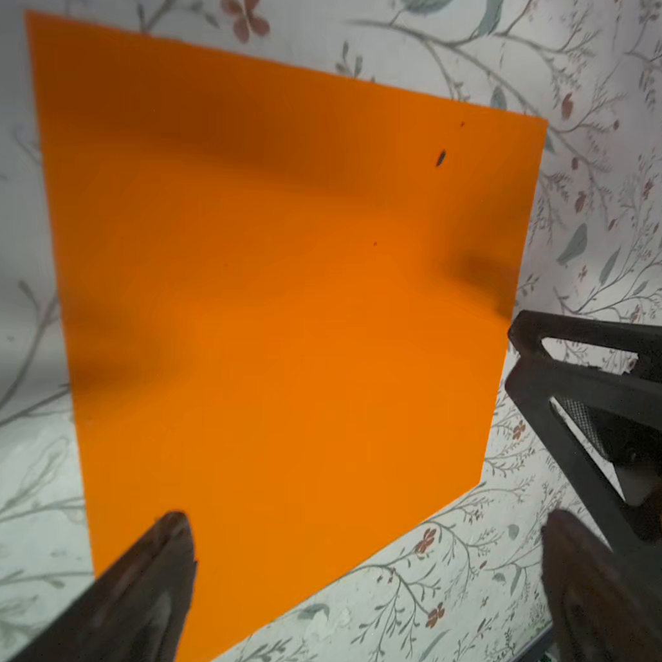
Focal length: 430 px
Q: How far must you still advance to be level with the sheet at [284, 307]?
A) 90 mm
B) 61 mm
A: B
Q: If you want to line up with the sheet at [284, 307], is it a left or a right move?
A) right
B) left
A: B
